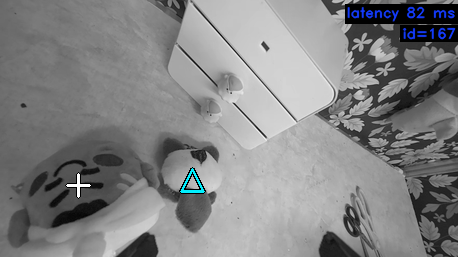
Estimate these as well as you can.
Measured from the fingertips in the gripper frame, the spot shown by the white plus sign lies 12.2 centimeters left, 0.2 centimeters up and 4.0 centimeters forward.
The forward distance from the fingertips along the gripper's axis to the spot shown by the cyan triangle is 9.7 centimeters.
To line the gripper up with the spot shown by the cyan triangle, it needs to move 5.7 centimeters left.
